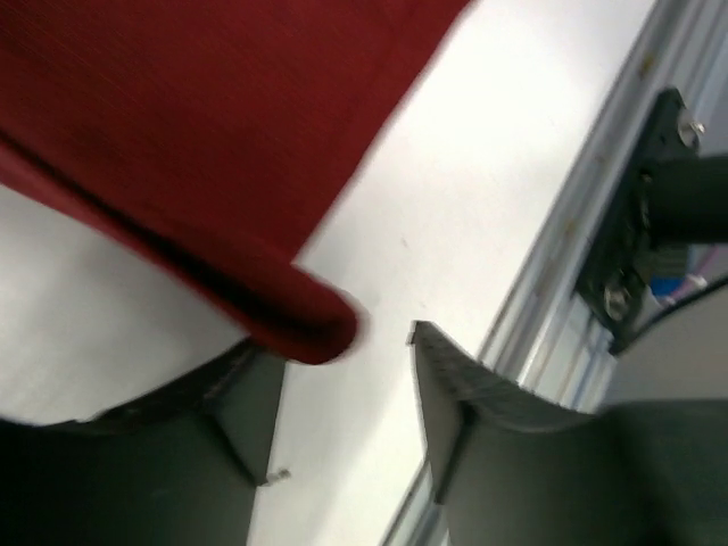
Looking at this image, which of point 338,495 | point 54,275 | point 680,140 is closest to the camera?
point 54,275

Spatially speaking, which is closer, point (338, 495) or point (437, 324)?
point (338, 495)

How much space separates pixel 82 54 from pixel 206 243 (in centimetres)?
6.5

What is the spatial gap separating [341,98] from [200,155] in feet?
0.21

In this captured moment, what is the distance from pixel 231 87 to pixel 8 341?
106 mm

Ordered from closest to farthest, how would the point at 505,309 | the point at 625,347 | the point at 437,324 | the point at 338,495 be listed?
the point at 338,495
the point at 437,324
the point at 505,309
the point at 625,347

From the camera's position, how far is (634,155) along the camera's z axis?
0.33 metres

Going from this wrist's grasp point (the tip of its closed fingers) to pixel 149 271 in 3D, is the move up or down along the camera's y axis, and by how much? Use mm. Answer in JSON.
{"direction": "up", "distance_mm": 19}

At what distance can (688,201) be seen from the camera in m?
0.29

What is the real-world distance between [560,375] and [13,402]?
0.28 m

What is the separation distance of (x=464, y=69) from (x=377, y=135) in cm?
7.0

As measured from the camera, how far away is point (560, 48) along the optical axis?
27.4 cm

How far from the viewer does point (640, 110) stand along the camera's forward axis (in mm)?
339

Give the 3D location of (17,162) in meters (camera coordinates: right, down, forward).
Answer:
(-0.097, -0.032, 0.122)

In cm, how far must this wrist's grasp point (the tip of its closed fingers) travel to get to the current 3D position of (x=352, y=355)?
4.8

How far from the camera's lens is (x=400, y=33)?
20.1 centimetres

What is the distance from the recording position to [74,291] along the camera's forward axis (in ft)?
0.44

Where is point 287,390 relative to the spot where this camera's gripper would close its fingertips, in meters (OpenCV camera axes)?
(-0.026, 0.028, 0.028)

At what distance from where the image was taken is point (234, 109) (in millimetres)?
158

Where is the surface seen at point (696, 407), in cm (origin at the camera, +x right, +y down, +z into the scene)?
(2.5, 1.0, 3.4)

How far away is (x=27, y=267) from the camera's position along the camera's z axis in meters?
0.13

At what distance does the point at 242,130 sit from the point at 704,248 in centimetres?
40.8

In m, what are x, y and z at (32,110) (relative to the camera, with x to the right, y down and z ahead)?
(-0.095, -0.048, 0.124)

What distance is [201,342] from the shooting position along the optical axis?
0.16 m

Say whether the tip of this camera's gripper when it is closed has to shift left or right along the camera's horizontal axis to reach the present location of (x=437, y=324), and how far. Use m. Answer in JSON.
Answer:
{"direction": "right", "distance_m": 0.041}

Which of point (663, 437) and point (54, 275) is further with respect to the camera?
point (54, 275)

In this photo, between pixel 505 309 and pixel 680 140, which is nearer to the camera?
pixel 505 309
